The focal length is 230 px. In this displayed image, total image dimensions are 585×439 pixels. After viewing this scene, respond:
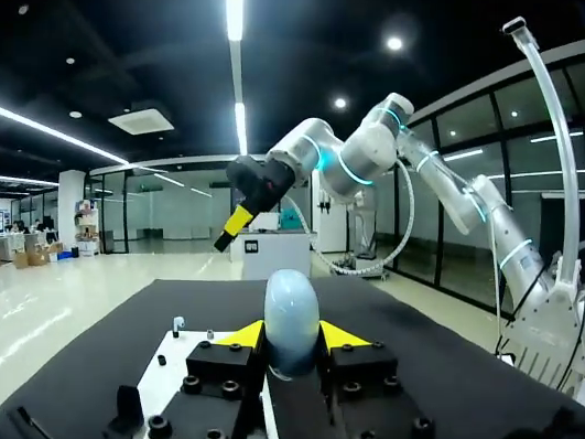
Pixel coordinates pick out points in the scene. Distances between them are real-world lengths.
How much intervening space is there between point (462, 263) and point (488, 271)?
40.6 cm

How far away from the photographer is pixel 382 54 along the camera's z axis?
2.103m

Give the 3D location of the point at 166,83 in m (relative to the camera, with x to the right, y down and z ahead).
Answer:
(-1.836, -2.029, 2.611)

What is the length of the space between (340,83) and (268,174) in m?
3.211

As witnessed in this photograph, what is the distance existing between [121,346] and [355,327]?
40.5 cm

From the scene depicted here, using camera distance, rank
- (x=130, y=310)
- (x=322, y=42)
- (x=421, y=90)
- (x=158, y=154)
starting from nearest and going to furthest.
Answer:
1. (x=130, y=310)
2. (x=322, y=42)
3. (x=421, y=90)
4. (x=158, y=154)

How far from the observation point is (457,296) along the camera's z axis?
6.311 feet

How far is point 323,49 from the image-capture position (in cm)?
217.9

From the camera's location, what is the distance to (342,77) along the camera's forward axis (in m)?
2.742

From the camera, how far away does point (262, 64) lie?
2494 mm

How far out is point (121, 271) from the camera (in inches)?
118.48

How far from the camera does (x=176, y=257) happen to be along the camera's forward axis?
4.327 m

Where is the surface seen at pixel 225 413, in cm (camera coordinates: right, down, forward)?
(-1.9, 5.3, 4.6)

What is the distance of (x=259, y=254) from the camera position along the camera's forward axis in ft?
8.165

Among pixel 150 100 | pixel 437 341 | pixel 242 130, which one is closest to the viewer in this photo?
pixel 437 341

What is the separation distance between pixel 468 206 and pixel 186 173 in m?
5.566

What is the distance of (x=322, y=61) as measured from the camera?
241.7 cm

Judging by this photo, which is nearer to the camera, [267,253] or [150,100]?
[267,253]

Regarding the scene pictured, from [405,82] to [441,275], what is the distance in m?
2.612

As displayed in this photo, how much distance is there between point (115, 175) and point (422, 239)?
6.887 m

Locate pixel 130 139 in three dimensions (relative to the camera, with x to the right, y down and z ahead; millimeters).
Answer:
(-3599, -1850, 4033)

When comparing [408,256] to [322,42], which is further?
[408,256]

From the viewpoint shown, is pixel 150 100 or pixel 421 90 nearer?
pixel 421 90
